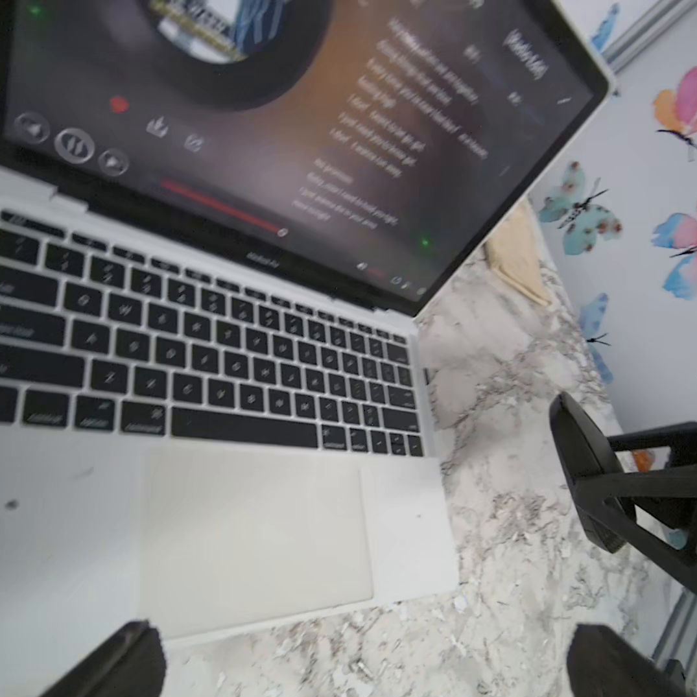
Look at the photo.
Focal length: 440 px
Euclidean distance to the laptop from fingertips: 22.9 cm
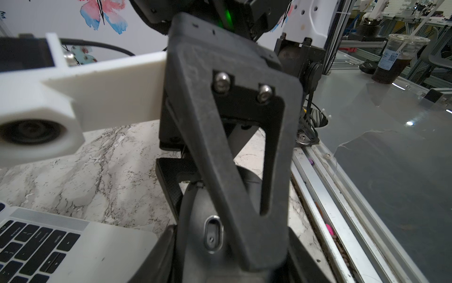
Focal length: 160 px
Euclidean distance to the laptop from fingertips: 22.0 cm
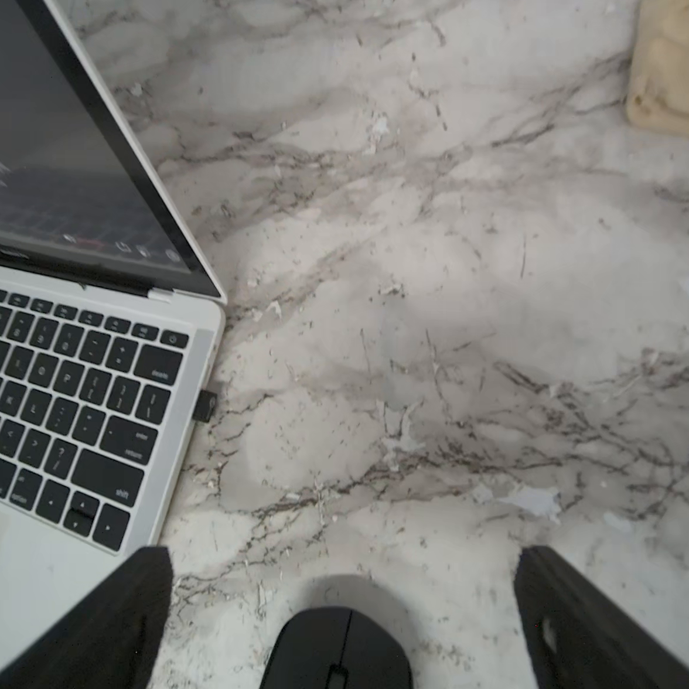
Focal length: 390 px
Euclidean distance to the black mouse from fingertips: 7.5 cm
